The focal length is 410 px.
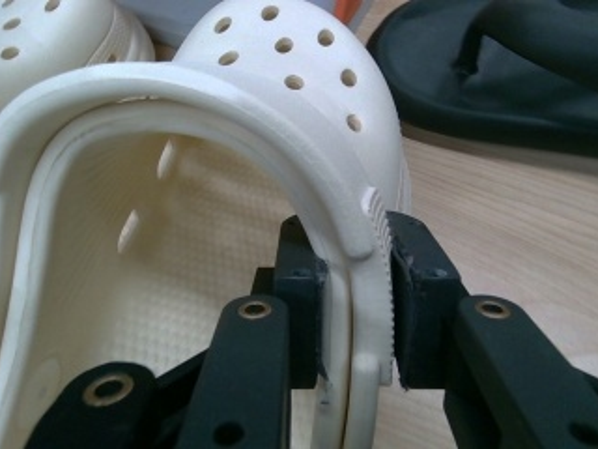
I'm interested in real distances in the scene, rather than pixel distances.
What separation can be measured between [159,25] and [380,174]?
0.229 metres

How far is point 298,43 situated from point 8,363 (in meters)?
0.123

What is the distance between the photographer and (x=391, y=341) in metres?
0.080

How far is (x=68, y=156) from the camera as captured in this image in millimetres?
85

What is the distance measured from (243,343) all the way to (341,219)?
2.8 centimetres

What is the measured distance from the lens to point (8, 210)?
0.278 ft

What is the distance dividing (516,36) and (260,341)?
0.623 feet

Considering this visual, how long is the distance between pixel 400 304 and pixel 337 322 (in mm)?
13

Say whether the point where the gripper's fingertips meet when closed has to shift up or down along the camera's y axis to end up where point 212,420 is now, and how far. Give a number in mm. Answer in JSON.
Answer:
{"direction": "down", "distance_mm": 17}

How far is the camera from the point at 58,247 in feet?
0.311

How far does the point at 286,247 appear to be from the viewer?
0.285 feet

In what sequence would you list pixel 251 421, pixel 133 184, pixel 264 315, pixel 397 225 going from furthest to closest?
pixel 133 184 → pixel 397 225 → pixel 264 315 → pixel 251 421

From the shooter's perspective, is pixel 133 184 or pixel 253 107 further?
pixel 133 184

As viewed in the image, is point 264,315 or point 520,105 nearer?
point 264,315

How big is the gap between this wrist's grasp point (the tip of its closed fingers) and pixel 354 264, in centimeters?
3.4

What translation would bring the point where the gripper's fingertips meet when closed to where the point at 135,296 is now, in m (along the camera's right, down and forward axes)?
(-0.073, 0.020, 0.037)

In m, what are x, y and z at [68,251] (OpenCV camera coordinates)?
(-0.055, 0.006, 0.099)

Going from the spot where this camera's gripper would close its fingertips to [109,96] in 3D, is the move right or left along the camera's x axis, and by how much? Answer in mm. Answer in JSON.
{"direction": "left", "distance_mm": 48}

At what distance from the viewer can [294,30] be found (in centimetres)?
14.7

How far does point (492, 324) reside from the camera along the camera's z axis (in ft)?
0.216

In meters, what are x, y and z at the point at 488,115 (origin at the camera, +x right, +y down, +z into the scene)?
(0.098, -0.056, 0.204)

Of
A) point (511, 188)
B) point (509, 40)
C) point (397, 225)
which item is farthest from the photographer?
point (511, 188)

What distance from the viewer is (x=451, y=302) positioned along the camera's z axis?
0.244ft

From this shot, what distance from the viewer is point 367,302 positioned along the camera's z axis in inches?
3.10

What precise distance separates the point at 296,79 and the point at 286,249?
6.4 centimetres

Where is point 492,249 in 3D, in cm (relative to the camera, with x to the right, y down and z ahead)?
(9.4, 1.2, 19.2)

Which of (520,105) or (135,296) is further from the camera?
(520,105)
